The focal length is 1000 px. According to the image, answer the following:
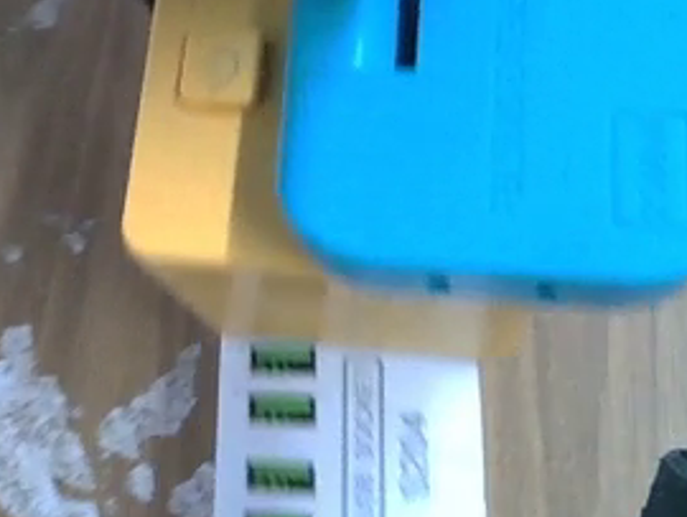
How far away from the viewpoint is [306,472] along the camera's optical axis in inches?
7.44

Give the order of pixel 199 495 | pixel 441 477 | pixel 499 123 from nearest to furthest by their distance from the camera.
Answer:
pixel 499 123 < pixel 441 477 < pixel 199 495

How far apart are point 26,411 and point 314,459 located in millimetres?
75

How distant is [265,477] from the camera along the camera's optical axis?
18.9cm

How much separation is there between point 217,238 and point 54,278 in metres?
0.111

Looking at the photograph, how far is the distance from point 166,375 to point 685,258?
140 millimetres

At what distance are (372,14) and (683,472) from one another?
6.2 cm

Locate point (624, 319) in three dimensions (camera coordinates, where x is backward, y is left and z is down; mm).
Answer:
(-228, -58, 12)

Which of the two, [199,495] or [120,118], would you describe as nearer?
[199,495]

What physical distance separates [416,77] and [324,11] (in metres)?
0.015

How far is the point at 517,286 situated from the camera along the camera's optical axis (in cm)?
11.7

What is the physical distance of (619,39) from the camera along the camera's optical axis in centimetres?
11.8

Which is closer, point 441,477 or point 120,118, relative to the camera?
point 441,477

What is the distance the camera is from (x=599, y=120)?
116mm

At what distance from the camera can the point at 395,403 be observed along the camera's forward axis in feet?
0.627

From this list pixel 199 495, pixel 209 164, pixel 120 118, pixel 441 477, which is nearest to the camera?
pixel 209 164

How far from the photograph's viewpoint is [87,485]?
0.220 m

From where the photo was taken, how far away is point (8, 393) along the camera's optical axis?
0.741 ft

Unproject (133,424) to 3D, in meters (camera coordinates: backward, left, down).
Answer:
(-0.223, 0.047, 0.037)

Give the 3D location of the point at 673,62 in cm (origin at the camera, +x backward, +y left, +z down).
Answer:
(-11.6, -3.6, -2.2)

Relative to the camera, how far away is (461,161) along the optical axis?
116 mm

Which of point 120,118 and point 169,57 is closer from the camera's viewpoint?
point 169,57

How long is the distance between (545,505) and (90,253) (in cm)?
11.3
